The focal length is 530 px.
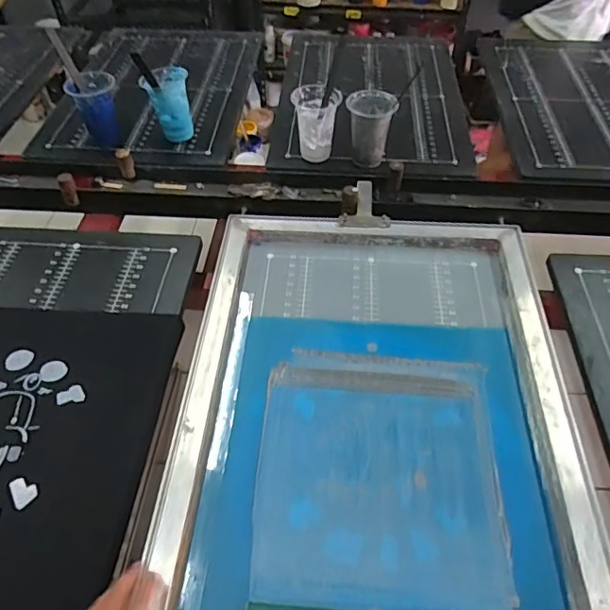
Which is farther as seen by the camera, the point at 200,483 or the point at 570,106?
the point at 570,106

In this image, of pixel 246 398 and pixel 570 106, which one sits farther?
pixel 570 106

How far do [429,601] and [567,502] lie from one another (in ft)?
0.600

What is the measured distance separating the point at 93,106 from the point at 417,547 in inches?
37.64

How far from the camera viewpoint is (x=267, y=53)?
2.552m

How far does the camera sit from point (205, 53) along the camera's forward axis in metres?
1.338

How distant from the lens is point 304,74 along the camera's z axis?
4.215ft

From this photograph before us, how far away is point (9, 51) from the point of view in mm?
1381

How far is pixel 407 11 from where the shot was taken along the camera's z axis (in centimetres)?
231.9

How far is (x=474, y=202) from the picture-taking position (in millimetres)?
935

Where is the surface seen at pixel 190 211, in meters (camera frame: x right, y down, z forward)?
(-0.196, -0.160, 0.898)

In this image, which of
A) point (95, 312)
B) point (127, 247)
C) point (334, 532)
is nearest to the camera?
point (334, 532)

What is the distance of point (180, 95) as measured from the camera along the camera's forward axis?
1003mm

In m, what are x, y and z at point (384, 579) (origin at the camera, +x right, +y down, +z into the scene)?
(0.081, 0.277, 0.531)

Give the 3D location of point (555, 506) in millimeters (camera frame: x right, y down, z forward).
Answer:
(270, 217, 567)

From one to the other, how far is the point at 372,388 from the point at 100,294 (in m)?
0.435

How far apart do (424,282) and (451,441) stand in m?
0.264

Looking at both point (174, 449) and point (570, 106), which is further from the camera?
point (570, 106)

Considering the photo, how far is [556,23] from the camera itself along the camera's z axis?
145.8 cm

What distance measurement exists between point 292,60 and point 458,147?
0.518 m

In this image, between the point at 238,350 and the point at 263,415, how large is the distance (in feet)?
0.358

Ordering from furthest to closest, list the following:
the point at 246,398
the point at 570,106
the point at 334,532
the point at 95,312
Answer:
the point at 570,106, the point at 95,312, the point at 246,398, the point at 334,532

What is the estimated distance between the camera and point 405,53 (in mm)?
1370
